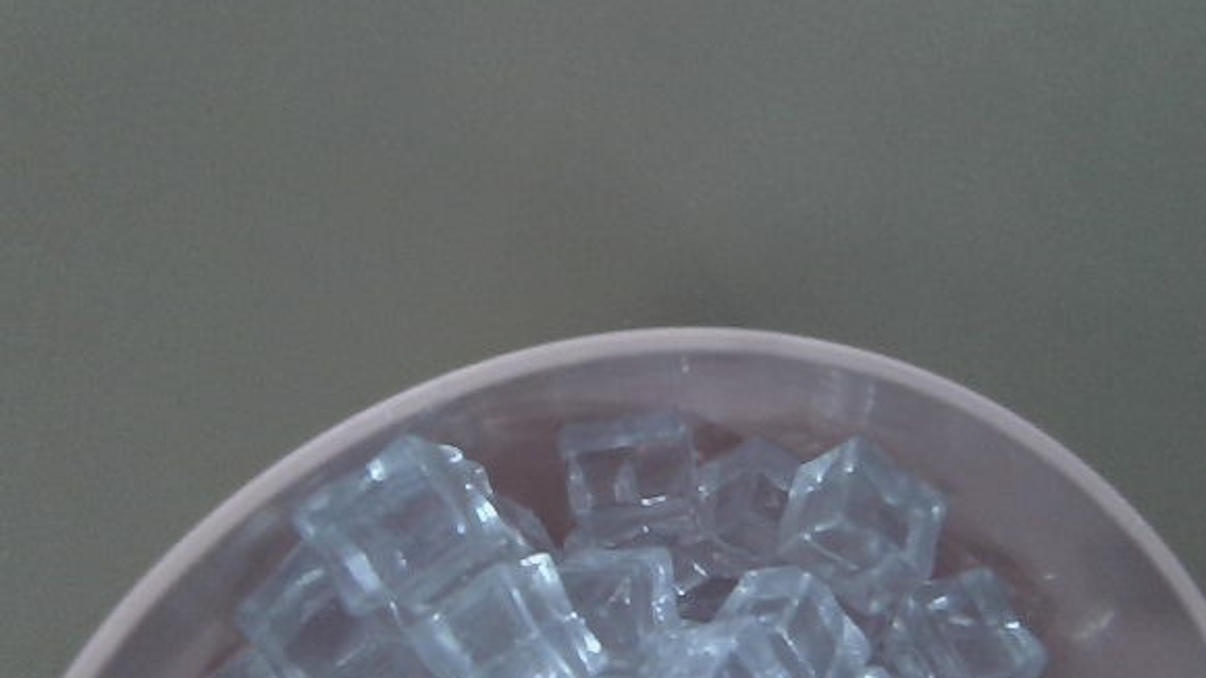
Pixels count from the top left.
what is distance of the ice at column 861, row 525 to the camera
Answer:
It's roughly 0.184m from the lens.
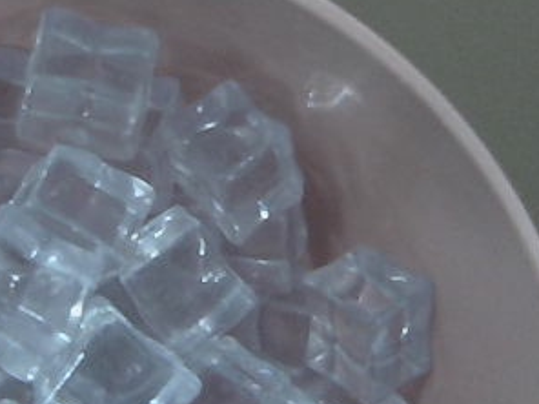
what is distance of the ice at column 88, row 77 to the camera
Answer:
It's roughly 0.170m from the lens.
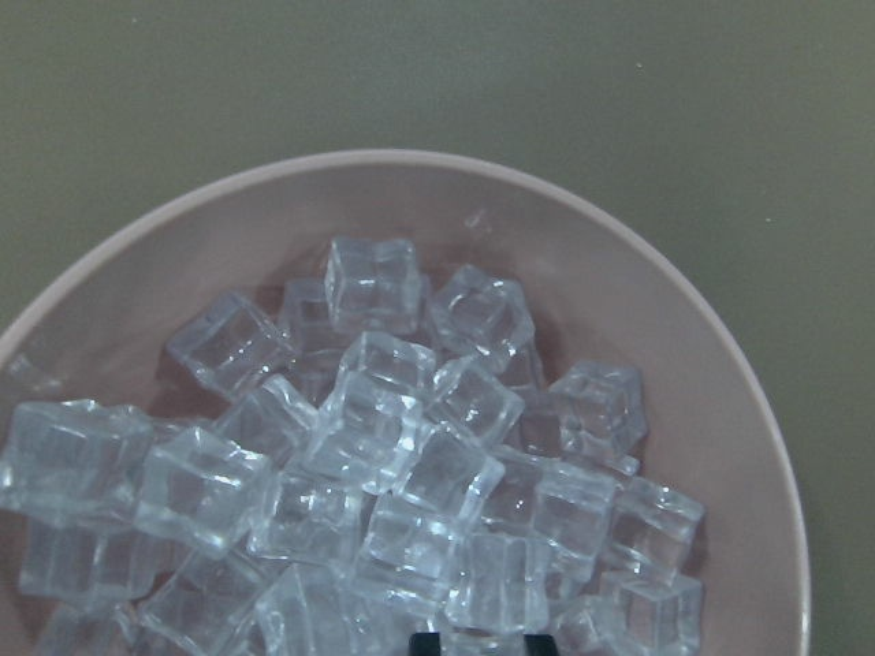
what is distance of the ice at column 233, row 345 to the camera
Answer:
It's roughly 0.182m from the lens.
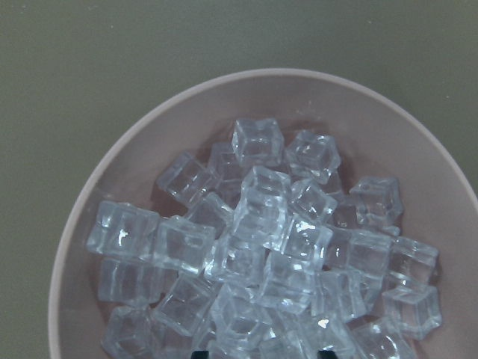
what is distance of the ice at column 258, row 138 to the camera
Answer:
It's roughly 0.192m from the lens.
